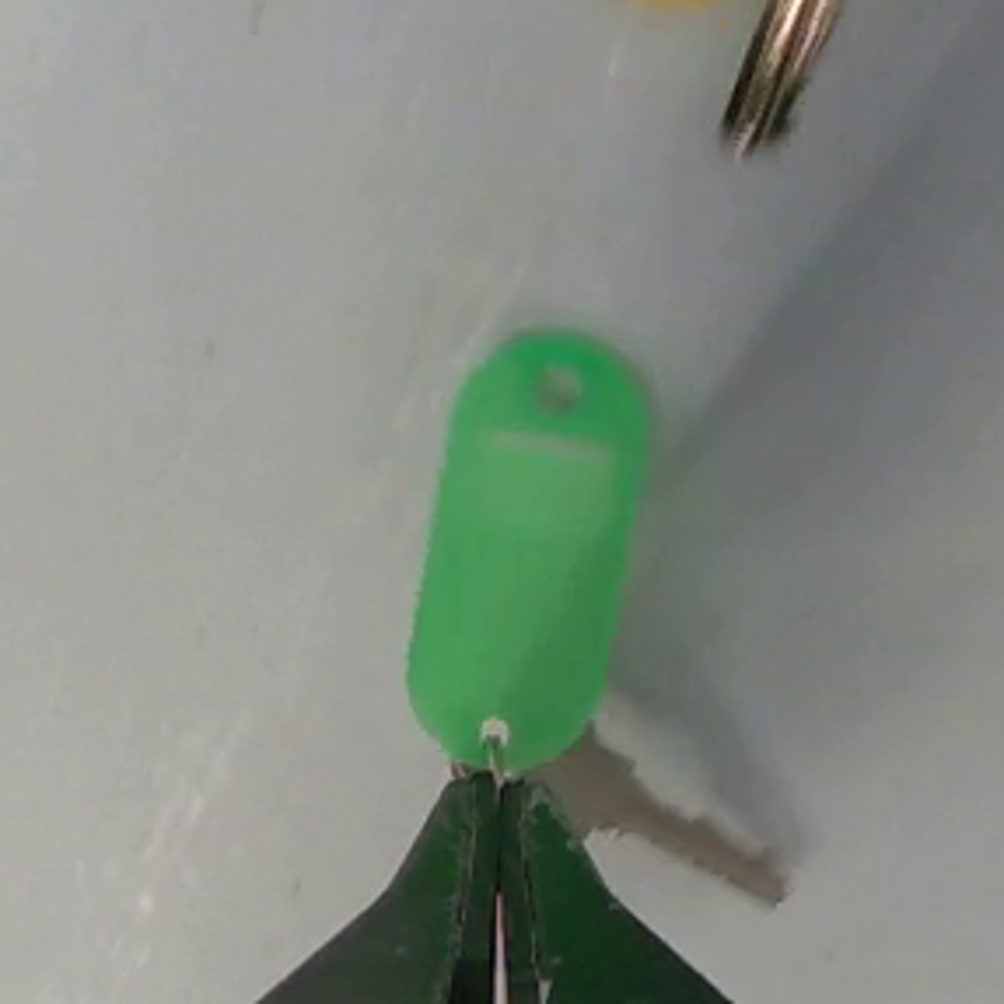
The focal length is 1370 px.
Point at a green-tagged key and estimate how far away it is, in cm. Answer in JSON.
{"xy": [547, 453], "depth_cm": 15.6}
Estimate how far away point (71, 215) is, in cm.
16.6
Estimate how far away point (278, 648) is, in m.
0.189
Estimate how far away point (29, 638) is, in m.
0.197
